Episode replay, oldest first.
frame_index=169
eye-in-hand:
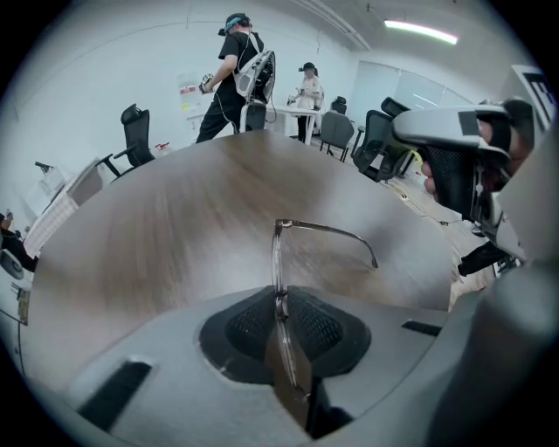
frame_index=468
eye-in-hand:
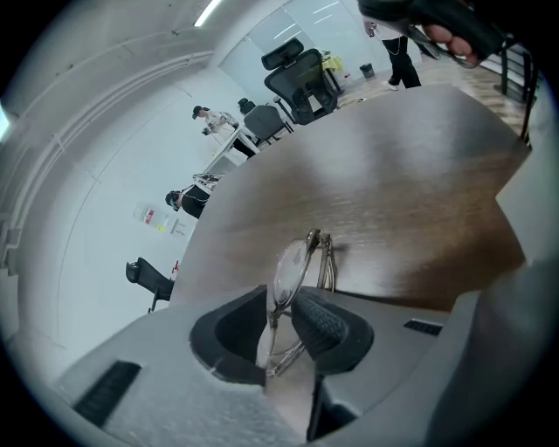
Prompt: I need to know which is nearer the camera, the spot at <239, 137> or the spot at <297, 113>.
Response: The spot at <297, 113>

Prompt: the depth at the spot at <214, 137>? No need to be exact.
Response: 2.25 meters

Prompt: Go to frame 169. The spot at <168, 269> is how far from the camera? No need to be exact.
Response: 0.13 meters

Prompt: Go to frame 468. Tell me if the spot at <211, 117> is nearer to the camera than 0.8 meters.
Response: No

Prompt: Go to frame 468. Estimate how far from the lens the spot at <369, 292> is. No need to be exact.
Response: 0.08 meters

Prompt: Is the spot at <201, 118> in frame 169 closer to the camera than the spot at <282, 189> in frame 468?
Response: No

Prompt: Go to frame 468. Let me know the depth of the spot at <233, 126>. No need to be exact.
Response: 2.00 meters

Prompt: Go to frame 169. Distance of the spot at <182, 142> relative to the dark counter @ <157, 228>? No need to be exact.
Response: 1.98 meters

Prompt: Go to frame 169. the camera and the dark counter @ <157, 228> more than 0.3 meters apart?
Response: No

